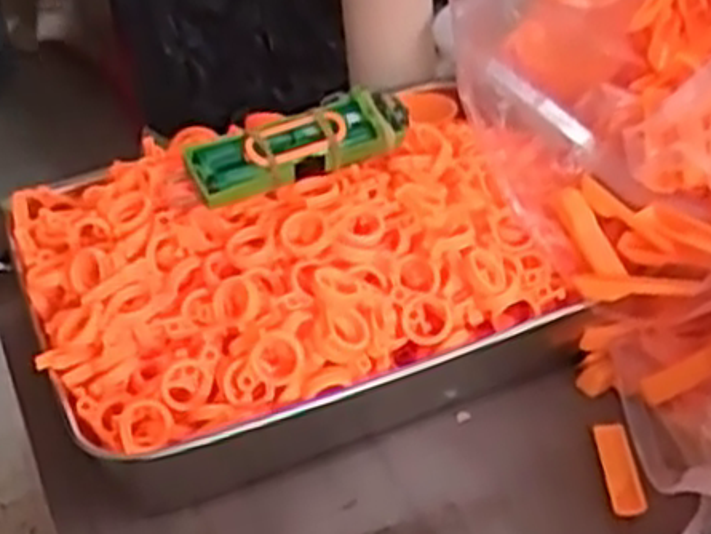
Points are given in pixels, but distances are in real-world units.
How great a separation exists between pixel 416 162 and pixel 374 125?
0.028 m

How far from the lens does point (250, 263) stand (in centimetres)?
51.3

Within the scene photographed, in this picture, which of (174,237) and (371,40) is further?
(371,40)

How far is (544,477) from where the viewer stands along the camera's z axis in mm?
511

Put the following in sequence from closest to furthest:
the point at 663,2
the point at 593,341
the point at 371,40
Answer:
the point at 593,341
the point at 663,2
the point at 371,40

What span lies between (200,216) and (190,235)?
0.017 m

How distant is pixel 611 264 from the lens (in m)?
0.525

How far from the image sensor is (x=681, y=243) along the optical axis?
500 millimetres

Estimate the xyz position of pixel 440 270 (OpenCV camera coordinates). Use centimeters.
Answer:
(4.0, 0.2, 51.6)

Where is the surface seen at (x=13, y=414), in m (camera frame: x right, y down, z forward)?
(-0.493, 0.214, 1.578)

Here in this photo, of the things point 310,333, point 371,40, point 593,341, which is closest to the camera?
point 310,333

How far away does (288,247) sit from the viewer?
51.9cm

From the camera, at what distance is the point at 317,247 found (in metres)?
0.511

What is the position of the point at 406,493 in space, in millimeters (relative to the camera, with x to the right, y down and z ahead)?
(24, 107, 511)

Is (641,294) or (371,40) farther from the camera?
(371,40)

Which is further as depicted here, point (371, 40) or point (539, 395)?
point (371, 40)

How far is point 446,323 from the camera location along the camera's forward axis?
51.1 centimetres

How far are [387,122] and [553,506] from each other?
0.674 feet

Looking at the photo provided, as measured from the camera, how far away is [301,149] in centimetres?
53.6

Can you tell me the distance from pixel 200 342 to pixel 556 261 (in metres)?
0.177

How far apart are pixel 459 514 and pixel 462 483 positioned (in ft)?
0.070

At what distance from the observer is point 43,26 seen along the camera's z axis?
205.6cm

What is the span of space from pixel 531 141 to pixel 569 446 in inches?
6.56
